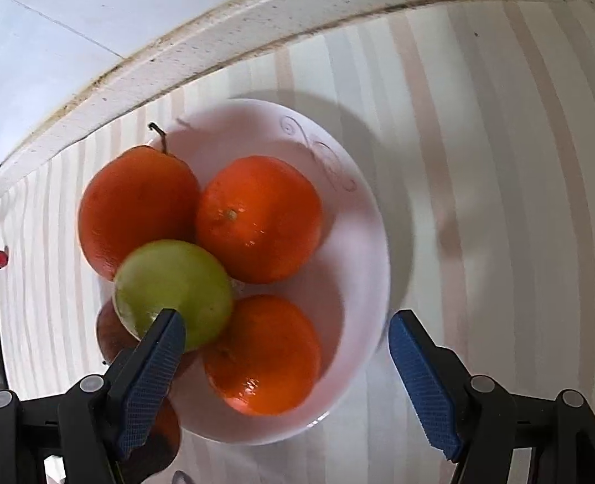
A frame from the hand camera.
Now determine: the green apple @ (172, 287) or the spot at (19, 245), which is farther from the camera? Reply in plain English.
The spot at (19, 245) is further.

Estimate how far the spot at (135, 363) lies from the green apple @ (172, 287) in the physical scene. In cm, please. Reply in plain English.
Just about 5.2 cm.

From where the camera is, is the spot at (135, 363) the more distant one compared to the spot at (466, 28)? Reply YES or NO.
NO

